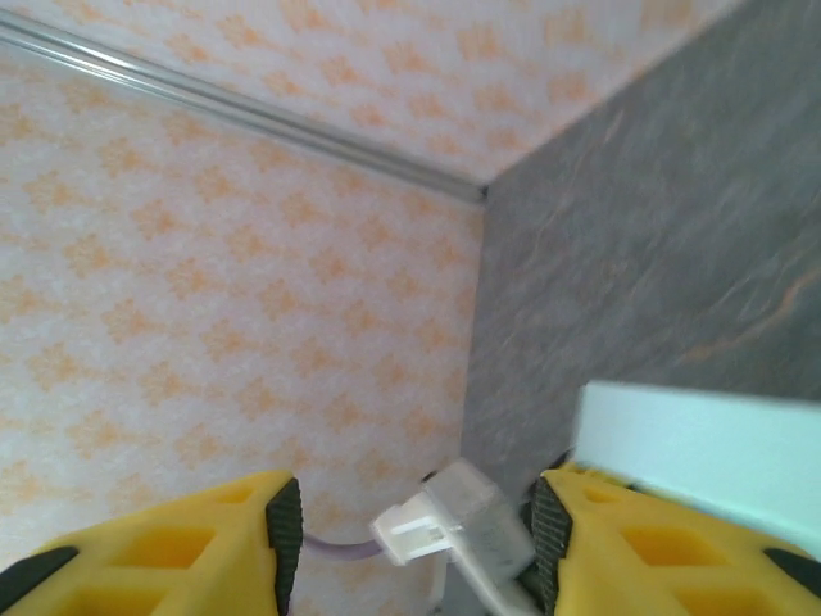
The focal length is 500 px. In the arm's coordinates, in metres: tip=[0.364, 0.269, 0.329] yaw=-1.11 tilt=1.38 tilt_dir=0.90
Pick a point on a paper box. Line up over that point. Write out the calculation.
Paper box: pixel (699, 443)
Going straight down, the gripper lands: right of the picture
Offset right in the picture ≈ -0.033 m
Offset up in the picture ≈ 0.042 m
Picture right, in the arm's axes = (cos(yaw), sin(yaw)) = (cos(-1.11), sin(-1.11)) = (0.445, -0.896)
Picture up, in the arm's axes = (-sin(yaw), cos(yaw)) = (0.896, 0.445)
Move = offset right × picture right + offset up × picture up = -0.033 × (0.445, -0.896) + 0.042 × (0.896, 0.445) = (0.023, 0.048) m
Goal = tip + move = (0.364, 0.269) + (0.023, 0.048) = (0.387, 0.317) m
Length of the move = √(0.023² + 0.048²) = 0.053 m
Lined up already (within 0.02 m)? 0.053 ≥ 0.02, so no
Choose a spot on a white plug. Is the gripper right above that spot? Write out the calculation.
White plug: pixel (449, 526)
Going straight down, the gripper lands: right of the picture
Offset right in the picture ≈ -0.106 m
Offset up in the picture ≈ 0.021 m
Picture right, in the arm's axes = (cos(yaw), sin(yaw)) = (cos(-1.11), sin(-1.11)) = (0.445, -0.896)
Picture up, in the arm's axes = (-sin(yaw), cos(yaw)) = (0.896, 0.445)
Move = offset right × picture right + offset up × picture up = -0.106 × (0.445, -0.896) + 0.021 × (0.896, 0.445) = (-0.028, 0.104) m
Goal = tip + move = (0.364, 0.269) + (-0.028, 0.104) = (0.336, 0.373) m
Length of the move = √((-0.028)² + 0.104²) = 0.108 m
Lined up (within 0.02 m)? 0.108 ≥ 0.02, so no
